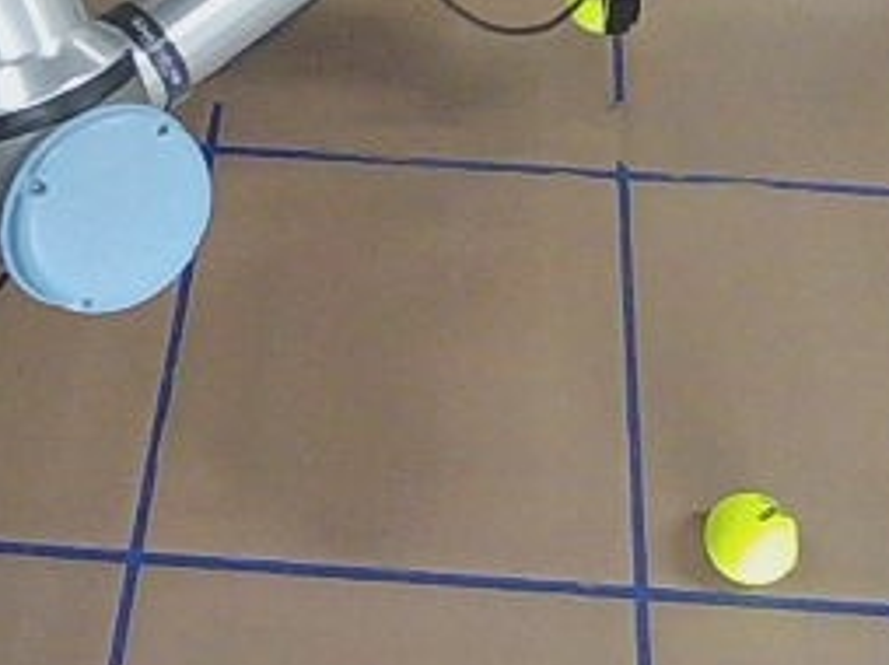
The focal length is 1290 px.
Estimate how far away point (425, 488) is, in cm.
105.9
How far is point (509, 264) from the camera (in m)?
1.184
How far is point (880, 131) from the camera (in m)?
1.273
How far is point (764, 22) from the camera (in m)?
1.353
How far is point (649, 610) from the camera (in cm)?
100.1
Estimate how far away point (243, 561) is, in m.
1.024
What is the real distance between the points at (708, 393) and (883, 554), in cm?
18.5
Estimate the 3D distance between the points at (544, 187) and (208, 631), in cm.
50.7
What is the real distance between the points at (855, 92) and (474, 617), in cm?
66.5
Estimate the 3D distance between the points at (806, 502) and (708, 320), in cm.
17.8
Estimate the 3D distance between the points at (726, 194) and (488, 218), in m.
0.230
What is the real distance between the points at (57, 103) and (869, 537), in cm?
74.2
